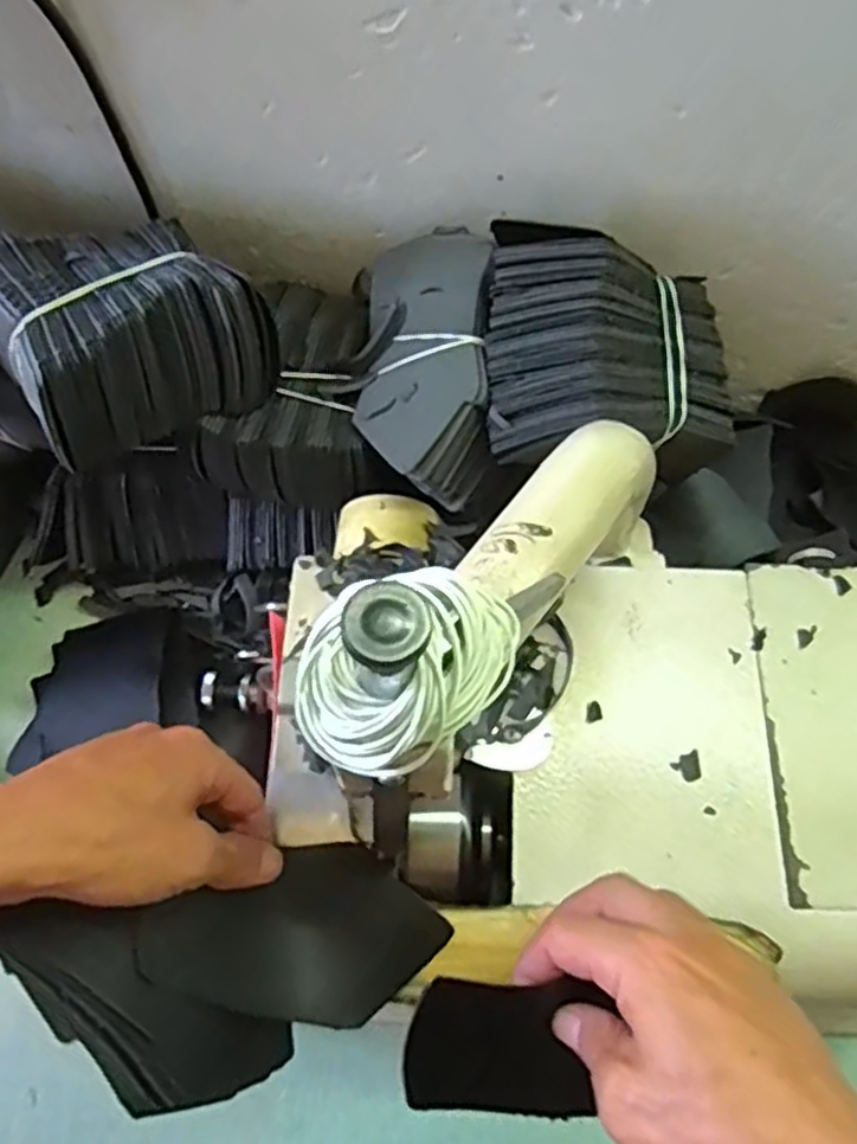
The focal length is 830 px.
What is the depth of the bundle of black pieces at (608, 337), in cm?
45.1
